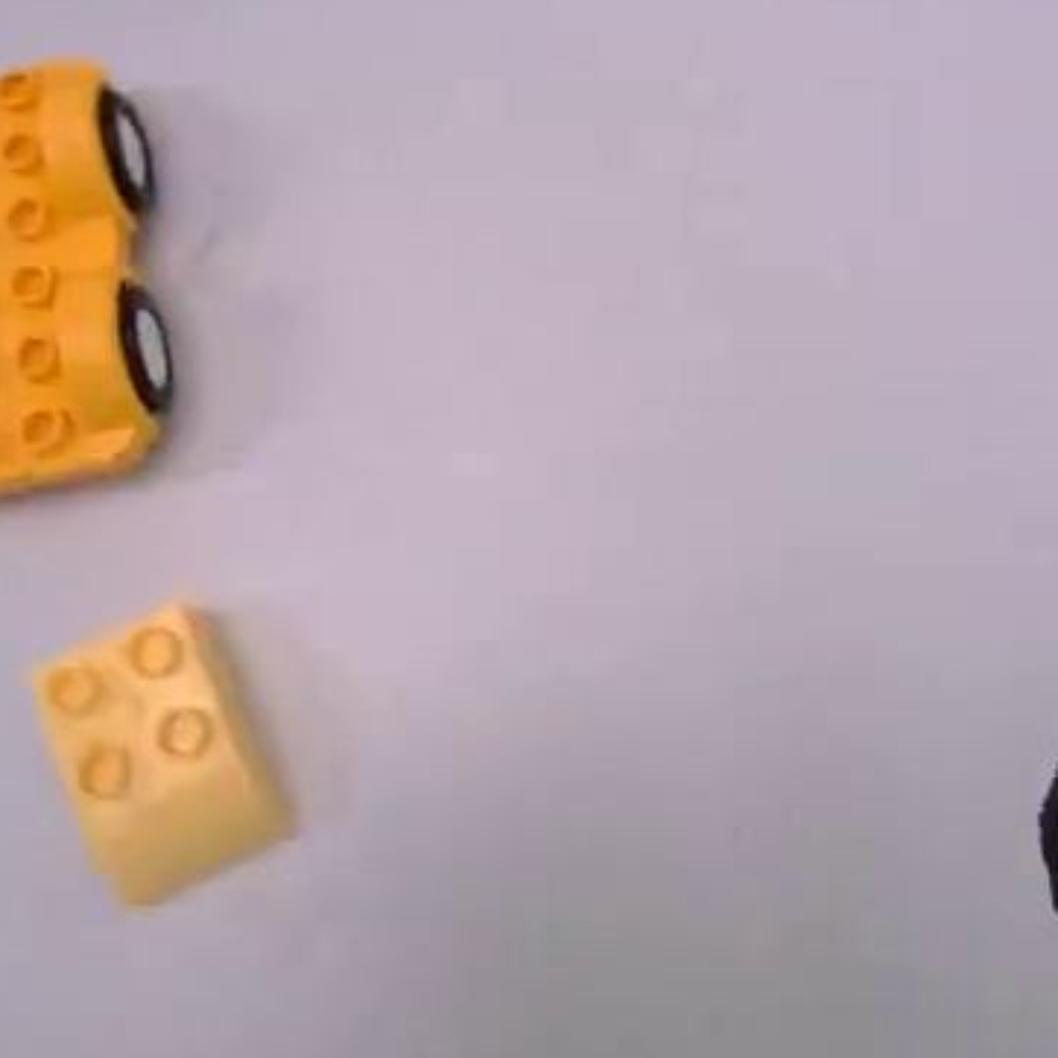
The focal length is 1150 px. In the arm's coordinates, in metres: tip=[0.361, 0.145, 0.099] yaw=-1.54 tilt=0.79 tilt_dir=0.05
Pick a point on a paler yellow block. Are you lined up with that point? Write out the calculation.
Paler yellow block: pixel (165, 775)
Going straight down, the gripper lands at: (534, 785)
Offset right in the picture ≈ -0.067 m
Offset up in the picture ≈ 0.002 m
Picture right, in the arm's axes = (cos(yaw), sin(yaw)) = (cos(-1.54), sin(-1.54)) = (0.031, -1.000)
Picture up, in the arm's axes = (-sin(yaw), cos(yaw)) = (1.000, 0.031)
Move = offset right × picture right + offset up × picture up = -0.067 × (0.031, -1.000) + 0.002 × (1.000, 0.031) = (0.000, 0.067) m
Goal = tip + move = (0.361, 0.145) + (0.000, 0.067) = (0.361, 0.212) m
Length of the move = √(0.000² + 0.067²) = 0.067 m
Lined up (within 0.02 m)? 0.067 ≥ 0.02, so no
